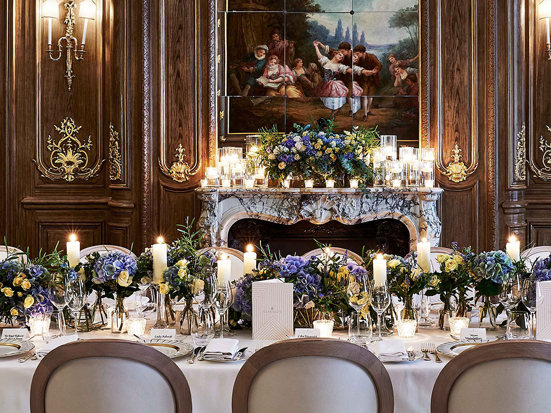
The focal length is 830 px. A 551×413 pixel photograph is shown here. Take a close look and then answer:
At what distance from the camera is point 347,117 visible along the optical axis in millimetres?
6448

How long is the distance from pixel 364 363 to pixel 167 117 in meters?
4.54

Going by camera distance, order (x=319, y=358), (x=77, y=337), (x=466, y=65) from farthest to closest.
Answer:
(x=466, y=65) → (x=77, y=337) → (x=319, y=358)

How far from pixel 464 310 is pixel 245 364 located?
4.10ft

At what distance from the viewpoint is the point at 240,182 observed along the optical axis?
20.9 feet

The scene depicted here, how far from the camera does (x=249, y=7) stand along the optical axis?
6.49 metres

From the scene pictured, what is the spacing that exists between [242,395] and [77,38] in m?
5.05

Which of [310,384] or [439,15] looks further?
[439,15]

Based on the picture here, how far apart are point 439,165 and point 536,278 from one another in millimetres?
3482

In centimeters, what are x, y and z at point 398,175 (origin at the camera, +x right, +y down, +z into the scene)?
(93, -23, 620)

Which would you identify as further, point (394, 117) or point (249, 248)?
point (394, 117)

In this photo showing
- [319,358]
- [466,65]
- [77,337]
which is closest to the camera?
[319,358]

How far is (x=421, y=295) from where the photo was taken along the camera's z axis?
10.1ft

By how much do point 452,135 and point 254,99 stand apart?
1557mm

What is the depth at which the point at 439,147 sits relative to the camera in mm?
6342

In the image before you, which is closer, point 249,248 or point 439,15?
point 249,248

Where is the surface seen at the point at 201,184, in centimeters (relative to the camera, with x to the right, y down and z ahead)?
(-56, -17, 633)

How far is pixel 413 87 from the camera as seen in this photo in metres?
6.39

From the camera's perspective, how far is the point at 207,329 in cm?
285

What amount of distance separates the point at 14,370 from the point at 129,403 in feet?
1.65

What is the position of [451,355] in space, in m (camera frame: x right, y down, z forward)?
(0.54, 0.46, 2.53)

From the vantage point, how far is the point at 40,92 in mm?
6692

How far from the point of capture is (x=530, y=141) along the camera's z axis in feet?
21.1
